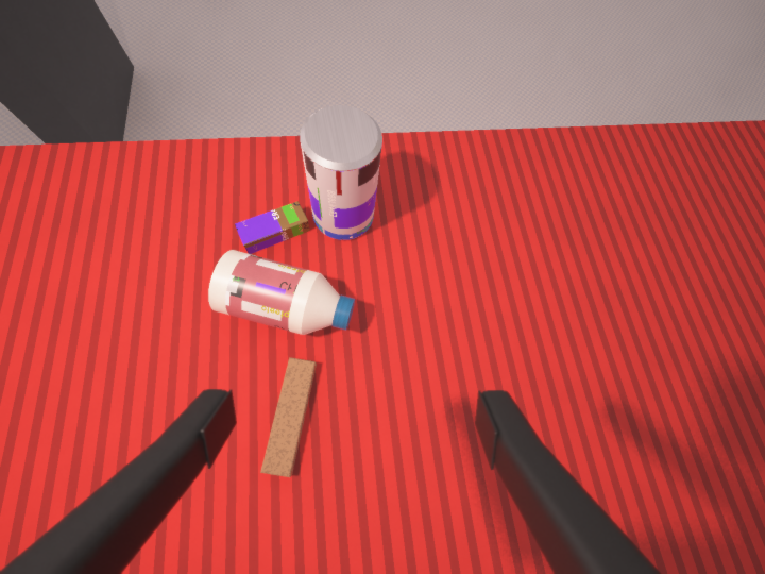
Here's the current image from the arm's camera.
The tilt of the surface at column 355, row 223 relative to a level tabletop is 90 deg.
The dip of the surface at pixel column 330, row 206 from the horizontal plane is 90 deg.
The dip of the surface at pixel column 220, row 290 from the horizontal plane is 35 deg.
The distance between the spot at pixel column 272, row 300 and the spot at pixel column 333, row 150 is 13.1 centimeters.
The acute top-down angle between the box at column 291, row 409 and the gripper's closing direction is 81 deg.
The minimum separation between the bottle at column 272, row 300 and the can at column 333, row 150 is 5.3 centimeters.
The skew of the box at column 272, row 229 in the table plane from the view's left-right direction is 27 deg.
